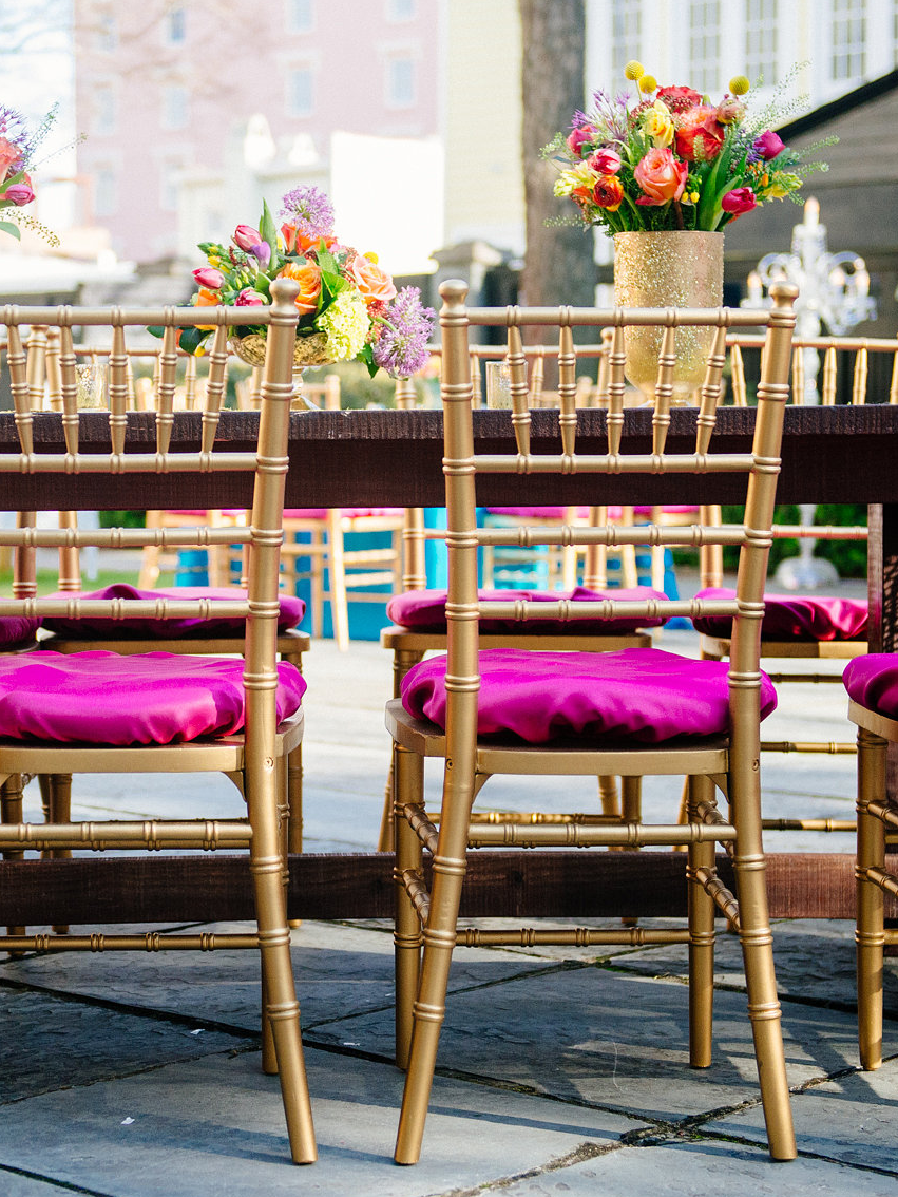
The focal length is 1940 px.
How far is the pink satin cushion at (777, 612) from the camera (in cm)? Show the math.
Edge pixels: (695, 619), (864, 631)
Actual size ≈ 30.1 cm
Apparent size = √((864 - 695)² + (631 - 619)²) = 169 px
Depth = focal length × actual size / apparent size = 1940 × 30.1 / 169 = 345.5 cm
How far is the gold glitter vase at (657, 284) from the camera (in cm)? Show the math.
Edge pixels: (680, 229), (677, 404)
Actual size ≈ 28.7 cm
Apparent size = √((680 - 677)² + (404 - 229)²) = 175 px
Depth = focal length × actual size / apparent size = 1940 × 28.7 / 175 = 318.2 cm
